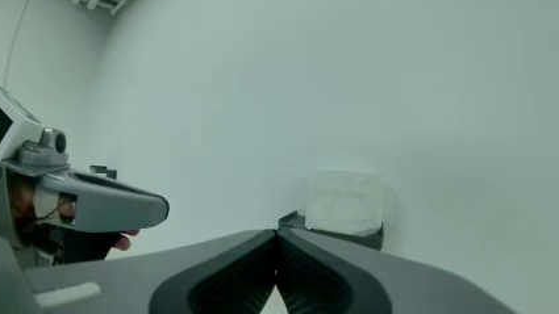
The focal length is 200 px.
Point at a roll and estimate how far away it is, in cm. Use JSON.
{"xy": [345, 200], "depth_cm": 27.5}
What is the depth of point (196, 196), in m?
0.530
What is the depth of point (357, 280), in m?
0.058
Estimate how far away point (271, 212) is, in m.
0.417
